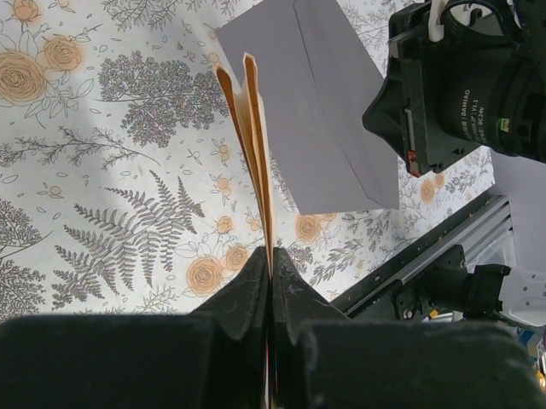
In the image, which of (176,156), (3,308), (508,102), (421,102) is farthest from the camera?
(176,156)

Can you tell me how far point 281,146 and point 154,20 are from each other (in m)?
0.177

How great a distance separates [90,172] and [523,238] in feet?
2.762

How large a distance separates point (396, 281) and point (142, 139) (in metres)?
0.422

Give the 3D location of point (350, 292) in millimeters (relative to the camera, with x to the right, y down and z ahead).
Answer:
(107, 123, 508)

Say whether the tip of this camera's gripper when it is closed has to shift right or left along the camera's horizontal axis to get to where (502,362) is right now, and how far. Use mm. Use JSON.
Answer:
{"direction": "right", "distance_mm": 21}

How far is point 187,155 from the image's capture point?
1.218 feet

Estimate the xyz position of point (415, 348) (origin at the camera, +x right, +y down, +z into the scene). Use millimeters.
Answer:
(12, 13, 32)

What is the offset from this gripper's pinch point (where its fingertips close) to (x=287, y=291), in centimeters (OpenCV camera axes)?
(0.5, 0.2, -5.5)

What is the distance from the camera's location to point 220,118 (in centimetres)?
39.2

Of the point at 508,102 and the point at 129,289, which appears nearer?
the point at 508,102

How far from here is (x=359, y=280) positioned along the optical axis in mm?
519

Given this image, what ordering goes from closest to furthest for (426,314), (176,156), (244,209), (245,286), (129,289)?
(245,286) → (129,289) → (176,156) → (244,209) → (426,314)

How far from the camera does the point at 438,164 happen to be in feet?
0.769

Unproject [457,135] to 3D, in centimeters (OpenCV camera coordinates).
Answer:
(10.7, -4.0, 21.1)

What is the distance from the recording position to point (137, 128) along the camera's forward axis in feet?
1.128

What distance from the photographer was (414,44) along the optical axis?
7.49 inches

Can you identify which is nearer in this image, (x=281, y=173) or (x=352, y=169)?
(x=352, y=169)

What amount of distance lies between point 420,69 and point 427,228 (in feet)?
1.531

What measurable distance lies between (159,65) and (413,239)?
44.9 cm

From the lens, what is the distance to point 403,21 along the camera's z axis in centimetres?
20.1

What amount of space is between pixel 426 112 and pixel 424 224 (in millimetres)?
435

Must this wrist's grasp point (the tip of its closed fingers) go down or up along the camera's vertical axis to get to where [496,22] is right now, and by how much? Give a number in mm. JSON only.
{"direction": "up", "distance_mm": 118}

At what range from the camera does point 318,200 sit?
419mm

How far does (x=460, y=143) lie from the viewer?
22.9 cm

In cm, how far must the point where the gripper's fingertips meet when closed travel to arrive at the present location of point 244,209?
26.2

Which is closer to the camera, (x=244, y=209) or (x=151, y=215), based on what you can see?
(x=151, y=215)
